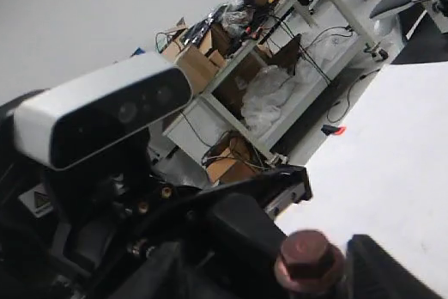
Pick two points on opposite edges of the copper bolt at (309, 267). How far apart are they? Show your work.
Physical size ≈ 1.7 cm
Opposite edges: (309, 230), (309, 292)
Apparent size = 292 − 230 = 62 px
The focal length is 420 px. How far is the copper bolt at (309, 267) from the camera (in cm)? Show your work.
Depth = focal length × physical size ÷ apparent size = 420 × 1.7 ÷ 62 = 11.5 cm
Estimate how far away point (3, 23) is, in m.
2.88
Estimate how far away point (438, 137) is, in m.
0.54
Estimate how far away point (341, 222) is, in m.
0.56
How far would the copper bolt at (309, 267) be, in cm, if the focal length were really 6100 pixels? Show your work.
Depth = focal length × physical size ÷ apparent size = 6100 × 1.7 ÷ 62 = 167.3 cm
